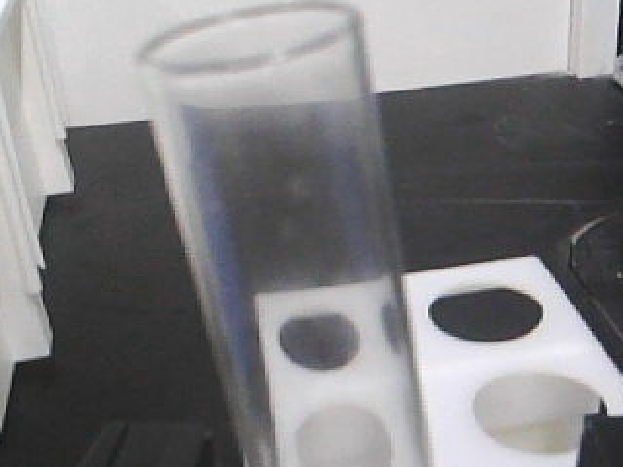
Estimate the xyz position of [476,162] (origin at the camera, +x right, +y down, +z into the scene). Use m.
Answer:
(0.081, -0.035, 0.466)

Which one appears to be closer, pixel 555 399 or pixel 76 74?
pixel 555 399

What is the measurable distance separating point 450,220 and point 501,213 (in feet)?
0.077

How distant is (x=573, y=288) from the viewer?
0.361 m

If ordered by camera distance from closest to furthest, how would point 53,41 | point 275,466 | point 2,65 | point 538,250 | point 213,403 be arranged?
point 275,466 < point 213,403 < point 2,65 < point 538,250 < point 53,41

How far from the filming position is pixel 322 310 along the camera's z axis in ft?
0.308

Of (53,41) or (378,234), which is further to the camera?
(53,41)

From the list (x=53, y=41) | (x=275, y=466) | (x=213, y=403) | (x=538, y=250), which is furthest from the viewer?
(x=53, y=41)

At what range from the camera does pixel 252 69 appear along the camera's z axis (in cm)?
8.8

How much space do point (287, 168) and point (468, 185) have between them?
0.363 m

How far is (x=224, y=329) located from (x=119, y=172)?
0.400 m

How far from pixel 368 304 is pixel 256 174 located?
0.018m

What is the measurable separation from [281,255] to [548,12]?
492mm

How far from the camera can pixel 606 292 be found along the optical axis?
0.356 metres

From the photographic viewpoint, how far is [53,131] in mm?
442

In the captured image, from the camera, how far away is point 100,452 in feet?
0.344

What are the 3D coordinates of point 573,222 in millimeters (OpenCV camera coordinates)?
(112, -4, 404)

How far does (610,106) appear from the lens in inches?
19.99

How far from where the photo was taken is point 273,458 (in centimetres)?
14.6

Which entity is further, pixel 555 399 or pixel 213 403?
pixel 213 403

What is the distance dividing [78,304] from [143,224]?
2.52 inches

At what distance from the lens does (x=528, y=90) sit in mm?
538

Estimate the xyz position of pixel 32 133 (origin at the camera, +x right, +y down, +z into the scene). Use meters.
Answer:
(-0.118, -0.043, 0.427)
